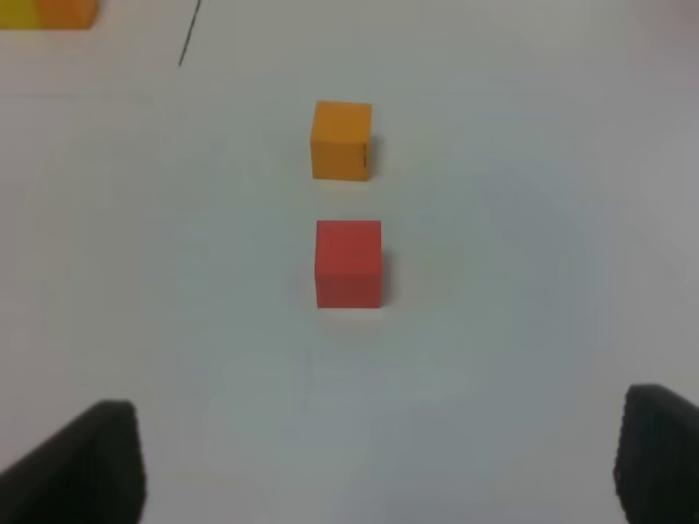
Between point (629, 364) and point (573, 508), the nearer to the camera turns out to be point (573, 508).
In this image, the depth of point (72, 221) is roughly 45.8 cm.
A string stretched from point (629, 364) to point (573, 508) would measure 9.9 cm.
